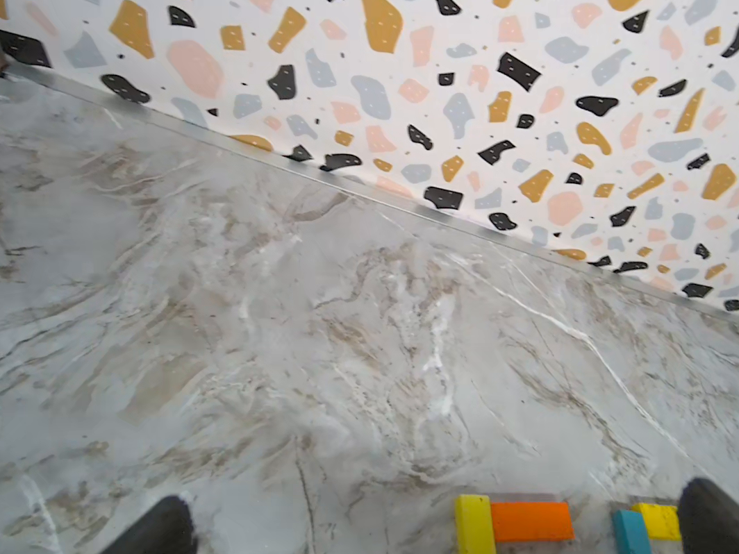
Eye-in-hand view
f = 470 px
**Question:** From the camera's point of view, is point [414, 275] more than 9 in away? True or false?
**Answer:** true

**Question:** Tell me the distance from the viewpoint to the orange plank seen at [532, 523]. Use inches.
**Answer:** approximately 16.7 in

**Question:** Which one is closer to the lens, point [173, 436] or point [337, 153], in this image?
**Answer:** point [173, 436]

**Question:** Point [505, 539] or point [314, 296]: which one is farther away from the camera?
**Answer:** point [314, 296]

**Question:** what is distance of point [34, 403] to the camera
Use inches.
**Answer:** approximately 14.2 in

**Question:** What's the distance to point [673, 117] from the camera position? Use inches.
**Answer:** approximately 20.3 in

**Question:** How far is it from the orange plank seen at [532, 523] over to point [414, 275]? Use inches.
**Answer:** approximately 10.3 in

